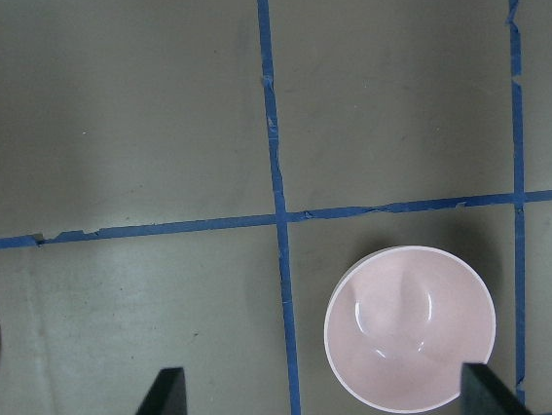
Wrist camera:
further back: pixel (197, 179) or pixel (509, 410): Pixel (197, 179).
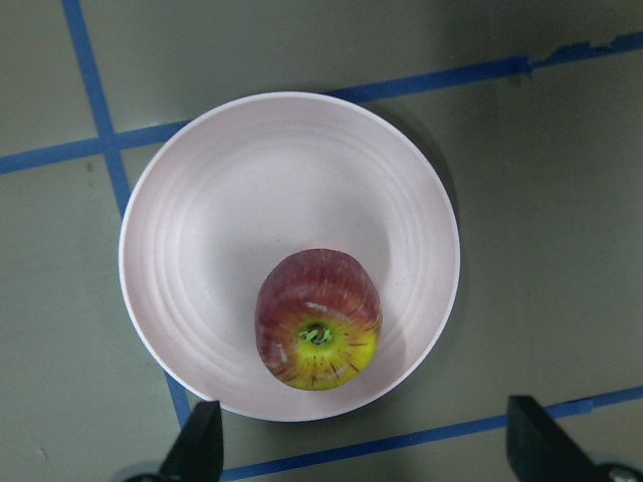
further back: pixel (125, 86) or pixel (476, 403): Pixel (476, 403).
